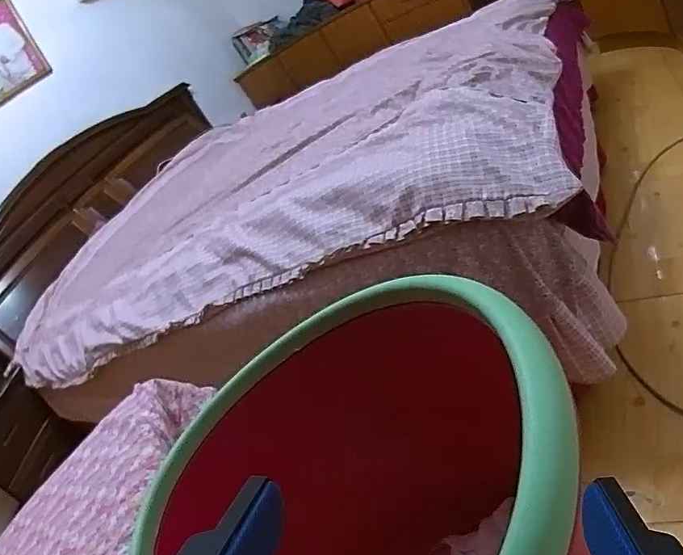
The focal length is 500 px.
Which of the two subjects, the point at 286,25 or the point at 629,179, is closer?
the point at 629,179

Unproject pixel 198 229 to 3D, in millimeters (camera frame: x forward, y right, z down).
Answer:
(1242, -368, -129)

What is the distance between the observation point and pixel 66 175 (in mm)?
2251

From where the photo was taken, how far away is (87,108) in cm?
244.1

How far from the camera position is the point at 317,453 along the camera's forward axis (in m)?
0.329

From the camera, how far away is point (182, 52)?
3.035 meters

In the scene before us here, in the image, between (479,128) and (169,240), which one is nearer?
(479,128)

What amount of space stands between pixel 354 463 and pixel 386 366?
88 mm

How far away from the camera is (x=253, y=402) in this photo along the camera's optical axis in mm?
313

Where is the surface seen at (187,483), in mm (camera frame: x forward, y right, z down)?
(280, -100, 121)

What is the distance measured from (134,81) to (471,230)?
2.820m

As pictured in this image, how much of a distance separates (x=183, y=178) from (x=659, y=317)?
1942 mm

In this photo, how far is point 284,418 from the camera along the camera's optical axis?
318 millimetres

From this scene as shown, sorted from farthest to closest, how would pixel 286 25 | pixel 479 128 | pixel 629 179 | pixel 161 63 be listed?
pixel 286 25, pixel 161 63, pixel 629 179, pixel 479 128

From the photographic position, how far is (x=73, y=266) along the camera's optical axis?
6.406 ft

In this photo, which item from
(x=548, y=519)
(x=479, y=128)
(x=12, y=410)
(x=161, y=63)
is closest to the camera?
(x=548, y=519)

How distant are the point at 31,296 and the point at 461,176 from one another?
206.4 centimetres

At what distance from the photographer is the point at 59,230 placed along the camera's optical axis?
2140mm

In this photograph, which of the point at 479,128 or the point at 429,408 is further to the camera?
the point at 479,128

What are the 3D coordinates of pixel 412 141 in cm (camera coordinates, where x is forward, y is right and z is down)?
(66.3, 9.1, -18.7)

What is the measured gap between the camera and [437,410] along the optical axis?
308 millimetres

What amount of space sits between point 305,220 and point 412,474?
0.475 metres

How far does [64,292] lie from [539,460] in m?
2.005
